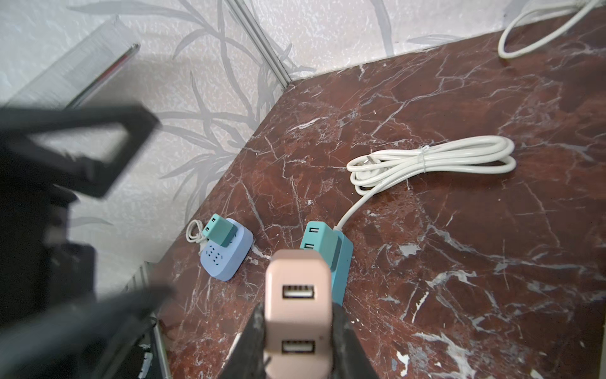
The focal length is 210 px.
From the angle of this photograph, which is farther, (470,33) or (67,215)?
(470,33)

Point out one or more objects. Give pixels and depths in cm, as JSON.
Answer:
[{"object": "pink USB charger", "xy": [297, 275], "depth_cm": 8.3}]

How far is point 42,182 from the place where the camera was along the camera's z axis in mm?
115

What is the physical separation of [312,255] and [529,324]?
20.8 cm

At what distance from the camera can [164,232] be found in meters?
0.663

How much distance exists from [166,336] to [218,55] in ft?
2.278

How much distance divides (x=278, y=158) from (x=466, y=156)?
366mm

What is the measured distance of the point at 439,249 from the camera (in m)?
0.229

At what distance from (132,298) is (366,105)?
45.9 centimetres

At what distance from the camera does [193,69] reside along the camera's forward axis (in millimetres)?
624

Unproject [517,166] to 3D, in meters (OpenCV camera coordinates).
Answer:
(0.239, -0.025, 0.229)

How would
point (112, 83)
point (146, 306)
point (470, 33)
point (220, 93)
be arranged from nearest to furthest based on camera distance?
point (146, 306) < point (470, 33) < point (112, 83) < point (220, 93)

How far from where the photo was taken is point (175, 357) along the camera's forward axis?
0.365 m

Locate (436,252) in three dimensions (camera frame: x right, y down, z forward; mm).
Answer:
(152, 62, 229)

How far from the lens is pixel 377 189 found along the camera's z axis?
11.34 inches

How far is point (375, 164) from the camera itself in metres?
0.292

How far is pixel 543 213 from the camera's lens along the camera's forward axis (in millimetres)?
198

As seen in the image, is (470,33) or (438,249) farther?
(470,33)
